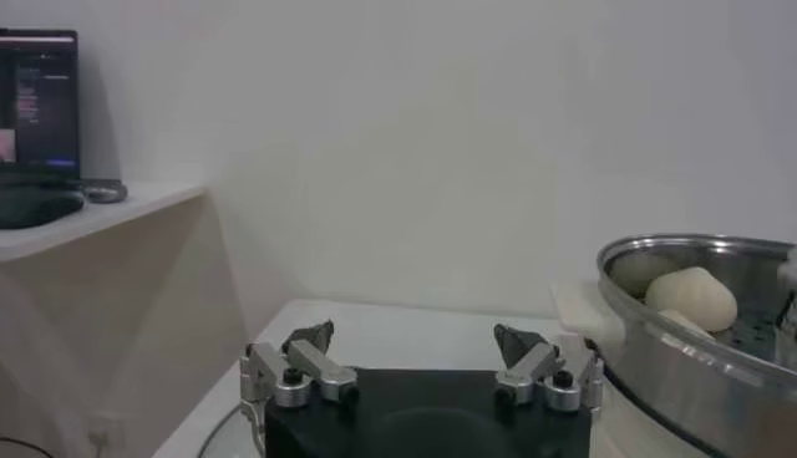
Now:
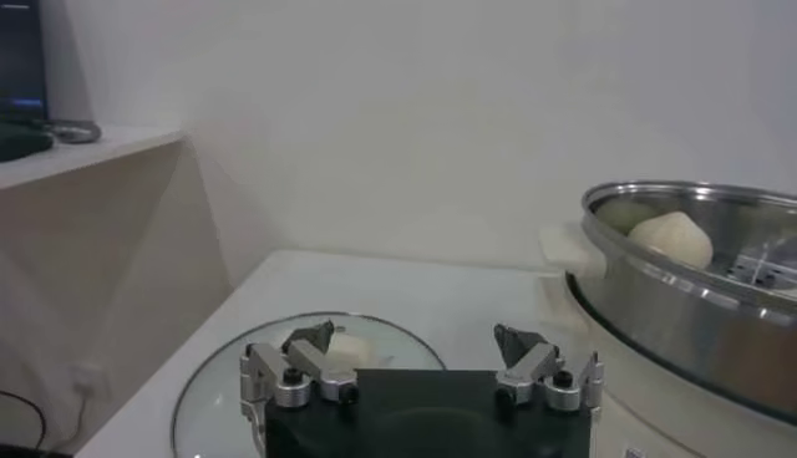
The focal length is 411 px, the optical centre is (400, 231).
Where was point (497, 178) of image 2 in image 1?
[511, 227]
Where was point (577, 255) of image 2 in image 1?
[594, 320]
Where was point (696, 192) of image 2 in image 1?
[715, 245]
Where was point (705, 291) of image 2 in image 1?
[727, 367]
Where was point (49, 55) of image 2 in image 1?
[84, 118]
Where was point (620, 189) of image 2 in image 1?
[636, 244]
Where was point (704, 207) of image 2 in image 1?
[724, 260]
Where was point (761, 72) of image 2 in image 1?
[772, 119]
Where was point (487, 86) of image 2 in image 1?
[498, 138]
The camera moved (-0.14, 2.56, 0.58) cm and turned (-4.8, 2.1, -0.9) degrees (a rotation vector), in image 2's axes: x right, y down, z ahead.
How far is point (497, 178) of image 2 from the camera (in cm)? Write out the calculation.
Match in image 1: (511, 227)
Lens distortion: small
Corrected for the turn = (511, 227) rotated by (4.8, -2.1, 0.9) degrees = (496, 194)
Disparity in y = 194 - 178 = 16 px
Pixels from centre = 194 - 231 = -37 px
Depth = (focal length * move down - pixels from centre * move ahead) / disparity = (411 * 2.56 - (-37) * 0.58) / 16 = (1052.16 - (-21.46)) / 16 = 1073.62 / 16 = 67.1 cm
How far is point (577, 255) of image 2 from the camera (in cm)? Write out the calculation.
Match in image 1: (594, 320)
Lens distortion: small
Corrected for the turn = (594, 320) rotated by (4.8, -2.1, 0.9) degrees = (572, 286)
Disparity in y = 286 - 255 = 31 px
Pixels from centre = 286 - 231 = 55 px
Depth = (focal length * move down - pixels from centre * move ahead) / disparity = (411 * 2.56 - 55 * 0.58) / 31 = (1052.16 - 31.9) / 31 = 1020.26 / 31 = 32.9 cm
